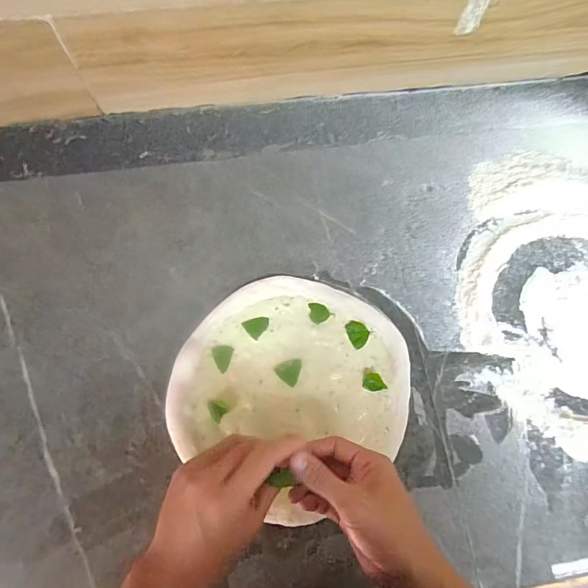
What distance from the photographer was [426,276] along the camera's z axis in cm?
59.0

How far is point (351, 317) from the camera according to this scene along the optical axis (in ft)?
1.83

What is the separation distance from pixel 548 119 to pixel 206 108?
1.772ft

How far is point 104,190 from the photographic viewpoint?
61.4 cm

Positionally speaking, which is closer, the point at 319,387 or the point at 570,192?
the point at 319,387

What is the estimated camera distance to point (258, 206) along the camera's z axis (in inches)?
24.17

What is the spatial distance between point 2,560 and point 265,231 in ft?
1.59

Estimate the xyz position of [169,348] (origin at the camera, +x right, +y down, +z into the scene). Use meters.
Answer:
(-0.160, 0.070, 0.548)

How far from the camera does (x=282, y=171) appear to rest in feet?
2.08

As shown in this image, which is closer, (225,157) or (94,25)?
(94,25)

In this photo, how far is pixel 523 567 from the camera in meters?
0.48

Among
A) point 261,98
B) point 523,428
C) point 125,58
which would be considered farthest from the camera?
point 261,98

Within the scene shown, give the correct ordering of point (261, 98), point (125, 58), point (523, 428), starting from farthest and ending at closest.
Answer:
point (261, 98), point (125, 58), point (523, 428)

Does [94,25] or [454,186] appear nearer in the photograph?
[94,25]

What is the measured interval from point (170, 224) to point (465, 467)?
490mm

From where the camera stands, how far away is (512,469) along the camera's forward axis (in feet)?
1.67

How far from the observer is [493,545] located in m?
0.48

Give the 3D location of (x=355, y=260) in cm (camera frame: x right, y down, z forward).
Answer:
(8.6, -4.8, 59.5)

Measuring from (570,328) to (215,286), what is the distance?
0.48 meters

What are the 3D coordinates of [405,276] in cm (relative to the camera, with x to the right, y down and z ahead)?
(15.4, -2.4, 58.7)

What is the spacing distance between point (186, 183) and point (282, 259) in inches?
7.04

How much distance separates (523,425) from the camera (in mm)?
525

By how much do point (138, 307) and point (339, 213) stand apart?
1.007 feet
